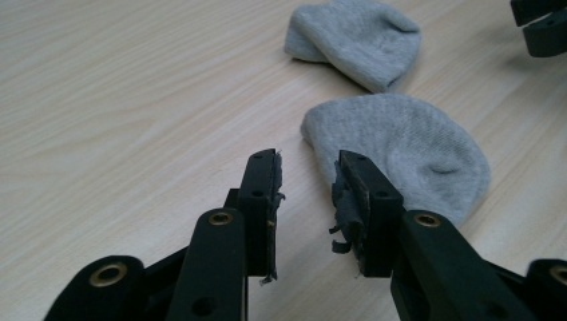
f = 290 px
Can you tell how far the spot at 187,216 is from the camera in inches?
By my estimate, the spot at 187,216 is 5.7 inches from the camera.

If I'm looking through this camera, how far away is the back sock at 355,40 in inches?
From the lens, the back sock at 355,40 is about 7.7 inches away.

Say how far the spot at 48,284 is from the spot at 381,43. [inches]
The estimated distance from the spot at 381,43 to the spot at 48,284 is 9.0 inches.

How far away from the viewer does the spot at 381,43 sit in inches?
The camera sees the spot at 381,43 at a depth of 7.8 inches.

what is the distance from camera to the spot at 129,123 minus the distance to the spot at 329,272
[inches]
The offset in depth of the spot at 129,123 relative to the spot at 329,272 is 2.1 inches.

Find the depth of the spot at 48,284. [inches]
The spot at 48,284 has a depth from the camera of 5.0 inches.

Under 3 inches from the camera, the spot at 483,186? (Y/N)
N

